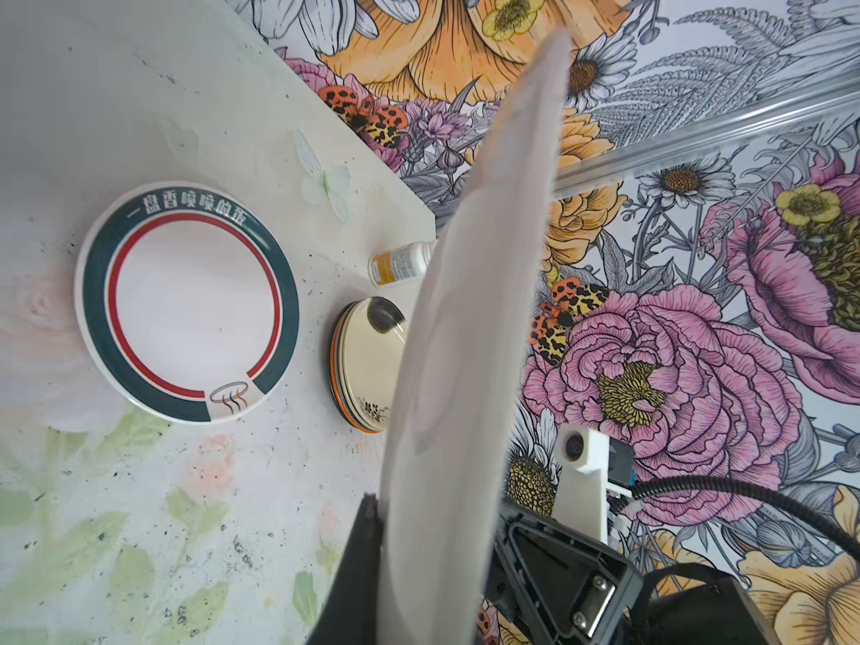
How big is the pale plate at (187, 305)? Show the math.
Physical size ~ 17.4 cm
Edges: (111, 382), (261, 223)
Apparent size = sqrt((261 - 111)**2 + (382 - 223)**2) = 219 px
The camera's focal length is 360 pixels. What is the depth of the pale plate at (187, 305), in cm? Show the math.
Depth = focal length * physical size / apparent size = 360 * 17.4 / 219 = 28.6 cm
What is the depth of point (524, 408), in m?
0.668
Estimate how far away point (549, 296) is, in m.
0.679
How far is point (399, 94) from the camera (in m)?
0.504
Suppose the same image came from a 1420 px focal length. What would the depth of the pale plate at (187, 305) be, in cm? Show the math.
Depth = focal length * physical size / apparent size = 1420 * 17.4 / 219 = 112.8 cm
